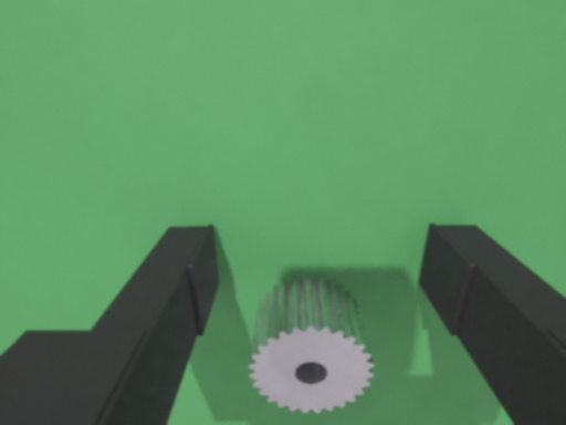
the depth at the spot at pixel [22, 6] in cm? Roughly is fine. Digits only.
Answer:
8
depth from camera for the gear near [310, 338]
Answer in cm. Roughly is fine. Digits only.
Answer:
9
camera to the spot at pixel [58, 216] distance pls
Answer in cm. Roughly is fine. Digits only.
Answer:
10
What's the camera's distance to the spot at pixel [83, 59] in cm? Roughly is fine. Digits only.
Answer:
8
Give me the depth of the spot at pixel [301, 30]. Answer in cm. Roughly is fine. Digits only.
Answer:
8
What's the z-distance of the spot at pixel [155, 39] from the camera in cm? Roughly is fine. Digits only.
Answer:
8
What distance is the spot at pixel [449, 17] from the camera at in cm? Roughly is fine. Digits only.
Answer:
8
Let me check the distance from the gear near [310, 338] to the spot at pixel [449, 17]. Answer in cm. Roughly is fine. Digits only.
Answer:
9
